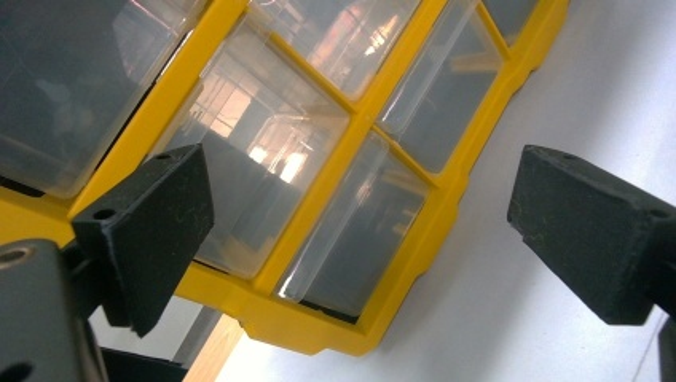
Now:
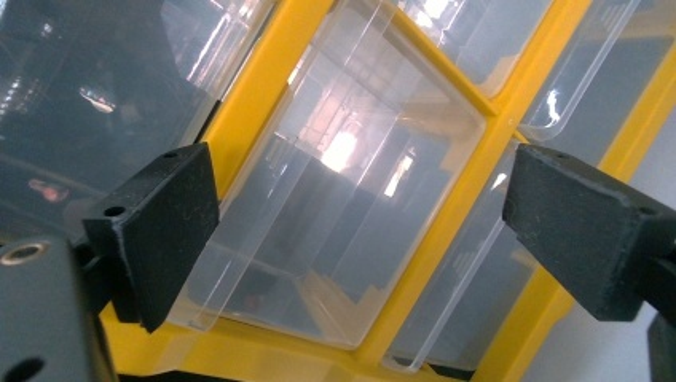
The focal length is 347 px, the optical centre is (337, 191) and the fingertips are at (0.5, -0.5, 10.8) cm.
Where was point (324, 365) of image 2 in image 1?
[227, 286]
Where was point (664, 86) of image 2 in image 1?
[490, 105]
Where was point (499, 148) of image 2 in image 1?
[360, 137]
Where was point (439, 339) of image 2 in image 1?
[321, 280]
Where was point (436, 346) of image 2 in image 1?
[318, 285]
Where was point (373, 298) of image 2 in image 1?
[267, 244]
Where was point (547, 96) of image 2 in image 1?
[396, 100]
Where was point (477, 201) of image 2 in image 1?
[343, 176]
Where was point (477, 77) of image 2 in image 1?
[343, 85]
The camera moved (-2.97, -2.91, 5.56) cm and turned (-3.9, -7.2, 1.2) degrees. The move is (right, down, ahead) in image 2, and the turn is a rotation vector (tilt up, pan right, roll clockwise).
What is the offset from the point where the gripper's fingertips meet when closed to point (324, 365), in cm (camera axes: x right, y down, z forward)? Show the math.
In image 1: (227, 286)
Lens distortion: small
With the camera's turn undone = (227, 286) rotated by (3.9, 7.2, -1.2) degrees = (276, 260)
Parallax in y = 260 − 365 = -105 px
Pixels from centre = 260 − 191 = 69 px
Depth = (focal length × move down − pixels from centre × move ahead) / parallax = (347 × (-2.91) − 69 × 5.56) / (-105) = (-1009.77 − 383.64) / (-105) = -1393.41 / (-105) = 13.3 cm
Right of the camera = (x − centre x) × depth / focal length = (324 − 337) × 13.3 / 347 = -0.5 cm
Down from the camera = (y − centre y) × depth / focal length = (365 − 191) × 13.3 / 347 = 6.7 cm
From the fingertips = (right, down, depth) − fingertips = (-0.5, 6.7, 13.3) − (0.5, -0.5, 10.8) = (-1.0, 7.2, 2.5) cm
Would the fingertips close on that exact spot? no
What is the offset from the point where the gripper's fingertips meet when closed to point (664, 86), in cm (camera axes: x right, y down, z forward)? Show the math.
In image 1: (490, 105)
Lens distortion: small
With the camera's turn undone = (490, 105) rotated by (3.9, 7.2, -1.2) degrees = (547, 69)
Parallax in x = 547 − 664 = -117 px
Pixels from centre = 547 − 337 = 210 px
Depth = (focal length × move right − pixels from centre × move ahead) / parallax = (347 × (-2.97) − 210 × 5.56) / (-117) = (-1030.59 − 1167.6) / (-117) = -2198.19 / (-117) = 18.8 cm
Right of the camera = (x − centre x) × depth / focal length = (664 − 337) × 18.8 / 347 = 17.7 cm
Down from the camera = (y − centre y) × depth / focal length = (86 − 191) × 18.8 / 347 = -5.7 cm
From the fingertips = (right, down, depth) − fingertips = (17.7, -5.7, 18.8) − (0.5, -0.5, 10.8) = (17.2, -5.2, 8.0) cm
Would the fingertips close on that exact spot? no
